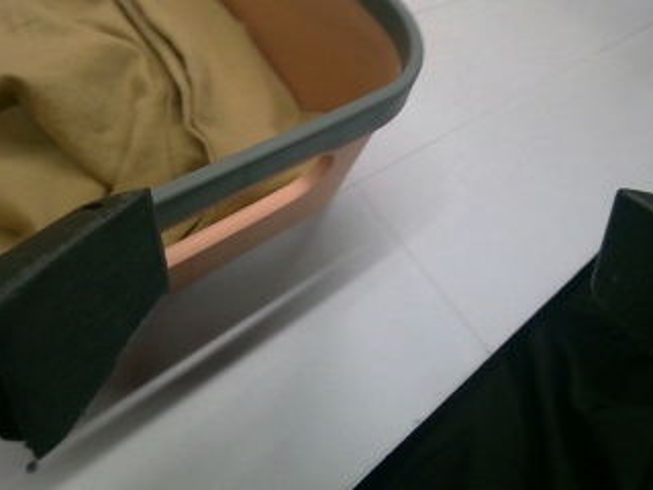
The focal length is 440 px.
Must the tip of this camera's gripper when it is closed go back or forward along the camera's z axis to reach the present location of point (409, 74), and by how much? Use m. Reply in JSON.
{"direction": "forward", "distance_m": 0.037}

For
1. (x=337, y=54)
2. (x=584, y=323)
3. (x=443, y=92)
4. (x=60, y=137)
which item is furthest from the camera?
(x=443, y=92)

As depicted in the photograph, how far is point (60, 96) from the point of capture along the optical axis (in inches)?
5.80

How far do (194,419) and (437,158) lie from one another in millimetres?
182

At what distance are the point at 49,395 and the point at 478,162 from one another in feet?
0.800

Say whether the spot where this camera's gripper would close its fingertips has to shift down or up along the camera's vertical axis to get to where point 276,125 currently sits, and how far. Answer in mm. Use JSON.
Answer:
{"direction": "up", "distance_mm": 47}

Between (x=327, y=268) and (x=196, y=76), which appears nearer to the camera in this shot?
(x=196, y=76)

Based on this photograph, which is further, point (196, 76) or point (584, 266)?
point (584, 266)

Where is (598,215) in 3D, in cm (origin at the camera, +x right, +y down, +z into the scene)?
(16.7, -1.8, 26.3)

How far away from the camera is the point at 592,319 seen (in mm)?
249

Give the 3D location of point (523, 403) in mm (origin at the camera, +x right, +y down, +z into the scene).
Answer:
(118, 95, 259)

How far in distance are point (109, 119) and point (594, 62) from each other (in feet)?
1.152

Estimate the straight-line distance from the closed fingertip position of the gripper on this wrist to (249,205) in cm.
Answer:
5.6

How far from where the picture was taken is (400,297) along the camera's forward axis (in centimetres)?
20.6

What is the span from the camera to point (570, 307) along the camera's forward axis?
0.822 ft

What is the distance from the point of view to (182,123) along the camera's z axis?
0.159 metres

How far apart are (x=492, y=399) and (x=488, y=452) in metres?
0.030

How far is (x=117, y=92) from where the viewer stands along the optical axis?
158mm

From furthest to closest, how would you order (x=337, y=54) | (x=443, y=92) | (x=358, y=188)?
(x=443, y=92) > (x=358, y=188) > (x=337, y=54)

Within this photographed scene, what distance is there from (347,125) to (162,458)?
13.0 centimetres

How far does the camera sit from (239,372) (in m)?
0.175

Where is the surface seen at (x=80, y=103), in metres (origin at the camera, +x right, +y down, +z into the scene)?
(-0.082, -0.047, 0.151)

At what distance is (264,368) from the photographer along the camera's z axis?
0.178 m

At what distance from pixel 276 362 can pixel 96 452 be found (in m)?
0.068

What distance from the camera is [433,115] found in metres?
0.266

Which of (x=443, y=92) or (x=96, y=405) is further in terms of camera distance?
(x=443, y=92)

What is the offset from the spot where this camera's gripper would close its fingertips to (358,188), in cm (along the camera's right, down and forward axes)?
(0.7, -2.4, 12.2)
